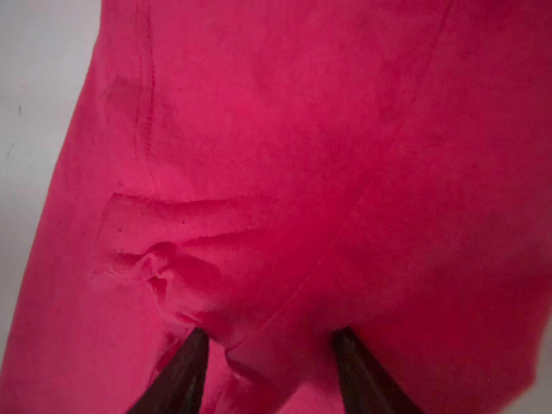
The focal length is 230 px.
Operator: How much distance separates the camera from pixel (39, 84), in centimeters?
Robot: 16.2 cm
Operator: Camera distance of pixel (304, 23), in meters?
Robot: 0.089 m
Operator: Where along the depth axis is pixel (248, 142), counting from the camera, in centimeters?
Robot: 9.7 cm
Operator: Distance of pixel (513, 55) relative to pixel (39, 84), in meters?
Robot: 0.264 m
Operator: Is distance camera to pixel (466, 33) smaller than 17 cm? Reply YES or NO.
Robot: YES
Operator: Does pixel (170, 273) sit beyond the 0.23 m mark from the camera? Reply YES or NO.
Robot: NO
